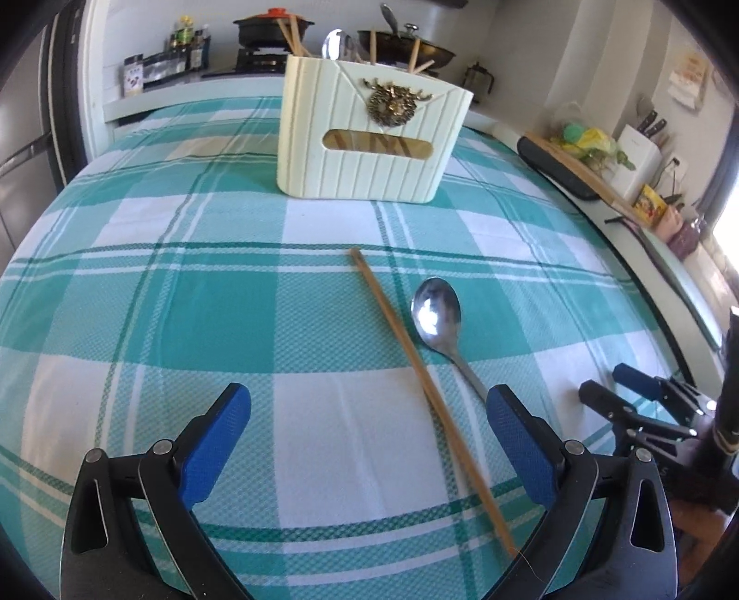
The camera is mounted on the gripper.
The actual distance between the chopstick located at (429, 393) and the spoon located at (439, 323) is close to 0.040m.
In camera coordinates, the table located at (138, 323) has a depth of 0.128m.
The spoon located at (439, 323) has a depth from the camera of 0.158m.
Along the camera's viewing axis, pixel (153, 280) is 0.149m out.
Depth-wise, the holder located at (369, 138) exceeds pixel (284, 506) by 0.109m.
